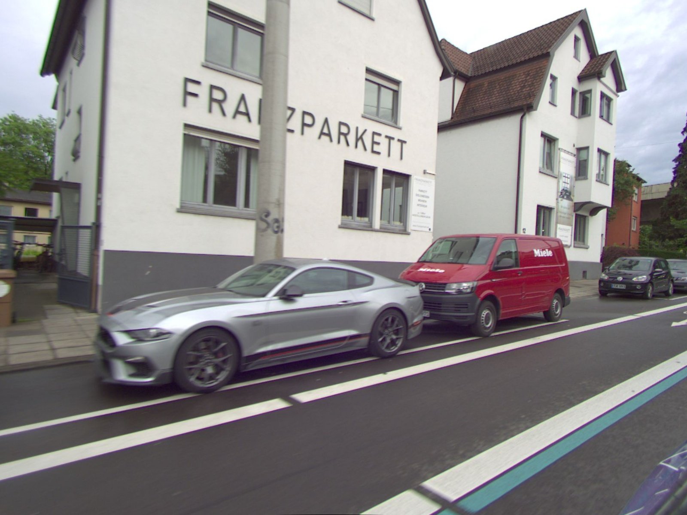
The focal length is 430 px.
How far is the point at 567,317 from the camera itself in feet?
34.0

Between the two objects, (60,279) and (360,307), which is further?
(60,279)

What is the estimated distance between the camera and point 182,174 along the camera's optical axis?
964 cm

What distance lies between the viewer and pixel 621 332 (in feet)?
27.9

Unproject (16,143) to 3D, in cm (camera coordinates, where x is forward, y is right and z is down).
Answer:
(5090, -3997, -1341)

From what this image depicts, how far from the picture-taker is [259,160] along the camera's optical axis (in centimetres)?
804

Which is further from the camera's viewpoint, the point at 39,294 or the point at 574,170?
the point at 574,170

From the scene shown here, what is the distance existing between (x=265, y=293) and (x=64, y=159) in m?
12.8

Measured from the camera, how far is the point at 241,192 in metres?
10.2

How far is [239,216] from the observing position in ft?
33.0

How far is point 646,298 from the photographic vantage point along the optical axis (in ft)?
50.2

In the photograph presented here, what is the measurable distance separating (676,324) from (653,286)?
7137mm

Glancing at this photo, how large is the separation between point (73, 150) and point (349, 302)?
33.2 ft

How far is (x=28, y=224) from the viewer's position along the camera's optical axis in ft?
50.1

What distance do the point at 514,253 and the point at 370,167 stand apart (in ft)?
17.6

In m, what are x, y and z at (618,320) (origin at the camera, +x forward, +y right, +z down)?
(10.00, 6.33, 1.39)

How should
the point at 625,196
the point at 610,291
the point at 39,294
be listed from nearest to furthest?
the point at 39,294 → the point at 610,291 → the point at 625,196

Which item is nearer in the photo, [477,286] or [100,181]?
[477,286]

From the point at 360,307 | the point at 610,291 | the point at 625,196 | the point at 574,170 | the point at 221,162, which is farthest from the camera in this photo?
the point at 625,196

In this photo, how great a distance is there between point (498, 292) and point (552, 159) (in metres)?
15.3

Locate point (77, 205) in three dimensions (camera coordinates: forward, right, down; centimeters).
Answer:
(1079, -688, -130)

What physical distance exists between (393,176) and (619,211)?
33.2 m

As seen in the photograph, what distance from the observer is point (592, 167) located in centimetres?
2101
